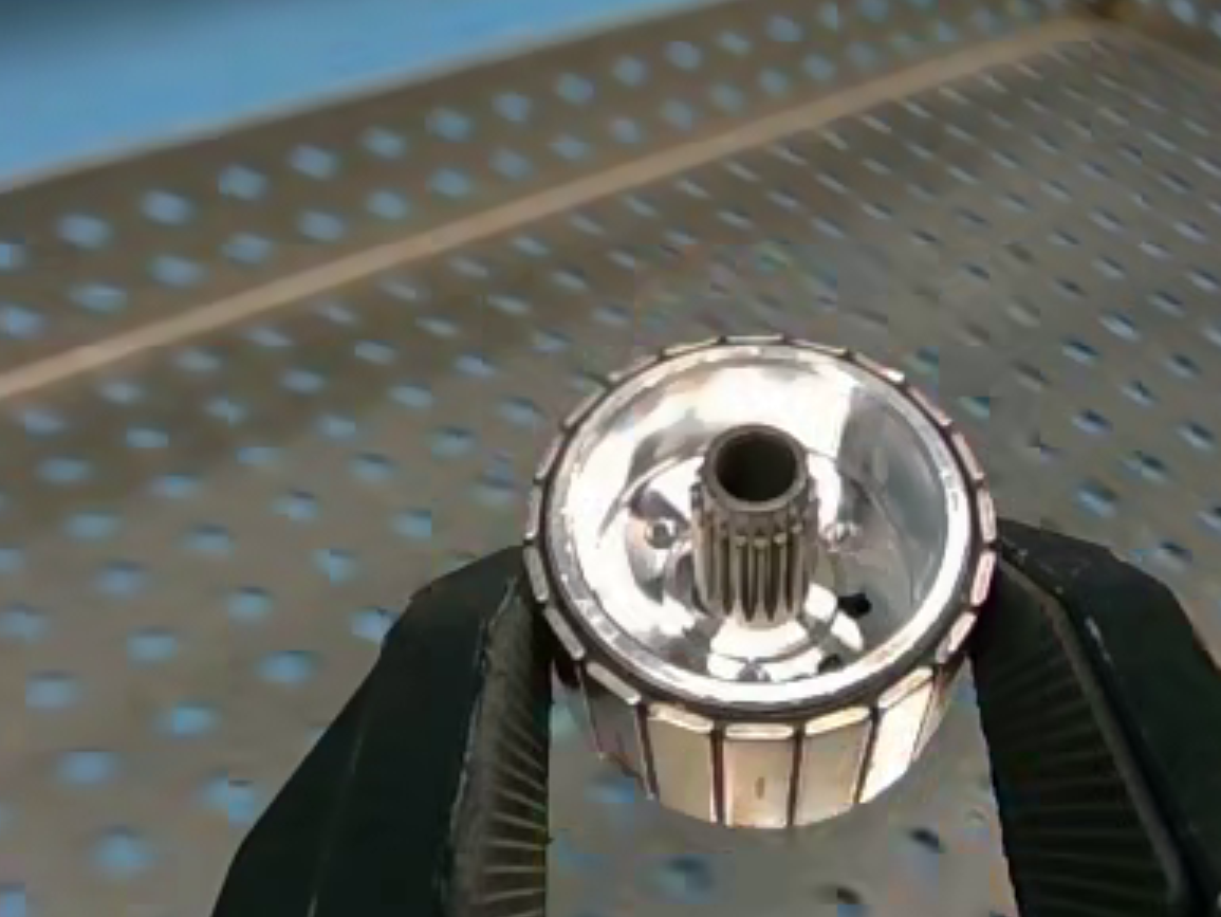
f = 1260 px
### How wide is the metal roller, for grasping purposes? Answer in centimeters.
3.5 cm

